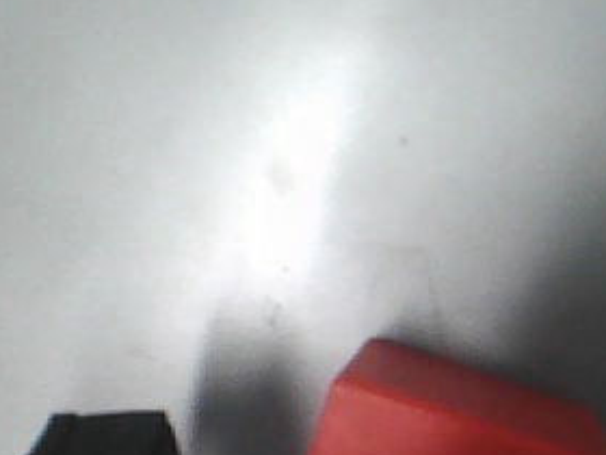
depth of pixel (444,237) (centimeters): 16.2
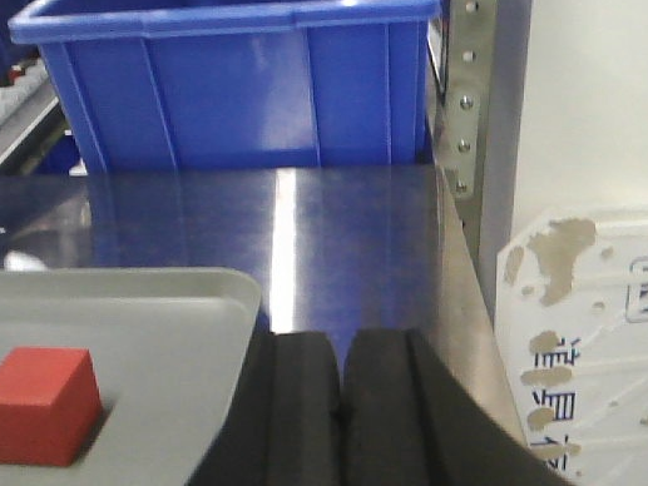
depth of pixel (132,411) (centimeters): 30.8
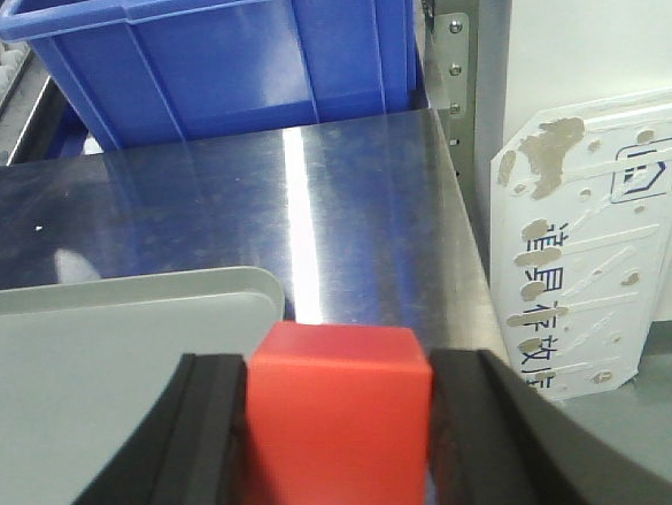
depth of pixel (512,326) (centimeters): 104.0
